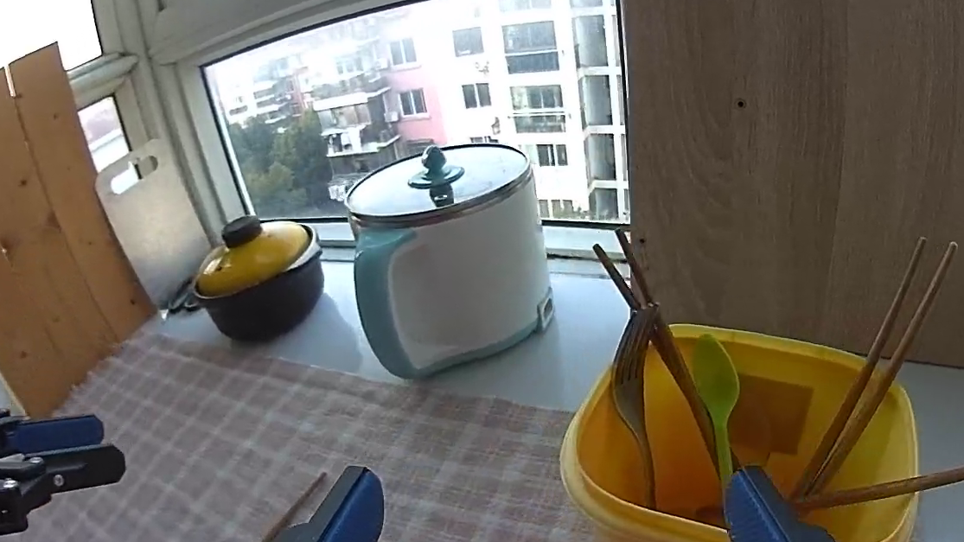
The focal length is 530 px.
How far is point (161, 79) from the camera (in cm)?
57.1
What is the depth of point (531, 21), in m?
0.487
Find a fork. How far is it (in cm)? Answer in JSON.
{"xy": [629, 366], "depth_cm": 24.3}
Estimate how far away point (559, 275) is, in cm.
58.0
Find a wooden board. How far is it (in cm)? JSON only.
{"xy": [859, 65], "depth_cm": 31.5}
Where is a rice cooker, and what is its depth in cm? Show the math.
Location: (451, 283)
Endpoints: (428, 147), (466, 360)
Apparent span = sqrt((466 - 428)**2 + (360 - 147)**2) = 216 px
True span ~ 18.6 cm
Depth = focal length * true span / apparent span = 530 * 18.6 / 216 = 45.6 cm
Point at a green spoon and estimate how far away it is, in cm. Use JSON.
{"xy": [716, 377], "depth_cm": 25.0}
